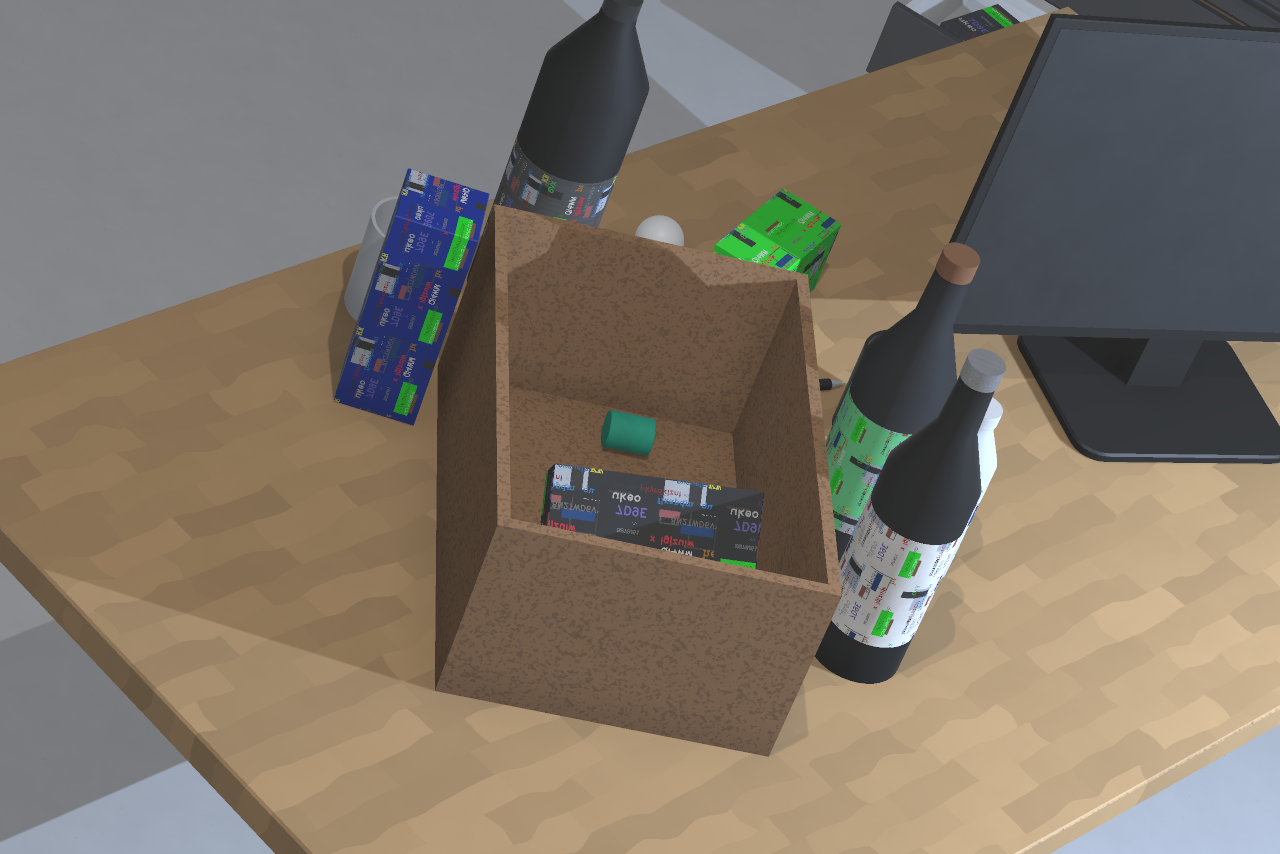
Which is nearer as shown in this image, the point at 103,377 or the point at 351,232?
the point at 103,377

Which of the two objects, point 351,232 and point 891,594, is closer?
point 891,594

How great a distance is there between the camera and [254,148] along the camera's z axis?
180.11 inches

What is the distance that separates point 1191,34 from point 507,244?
22.69 inches

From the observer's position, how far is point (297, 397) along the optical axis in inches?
123.67

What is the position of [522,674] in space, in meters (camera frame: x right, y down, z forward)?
(-0.087, 0.182, 2.926)

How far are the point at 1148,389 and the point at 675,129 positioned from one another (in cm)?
147.5

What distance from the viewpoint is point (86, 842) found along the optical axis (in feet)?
12.09

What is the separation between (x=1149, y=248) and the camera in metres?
3.35

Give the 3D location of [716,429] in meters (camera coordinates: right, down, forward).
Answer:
(0.063, 0.002, 3.265)

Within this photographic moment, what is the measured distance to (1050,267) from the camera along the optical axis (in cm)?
332.8

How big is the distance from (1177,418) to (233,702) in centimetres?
99.2

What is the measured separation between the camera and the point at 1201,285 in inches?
133.95

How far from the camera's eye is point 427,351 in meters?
3.11

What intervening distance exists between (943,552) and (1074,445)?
0.42 m

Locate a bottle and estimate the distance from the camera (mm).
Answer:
[896,389], 3066 mm

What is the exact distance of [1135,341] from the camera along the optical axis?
3.46 metres

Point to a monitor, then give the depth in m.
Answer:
(1137,234), 3.333 m

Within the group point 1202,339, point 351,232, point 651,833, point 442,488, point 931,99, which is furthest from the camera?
point 351,232
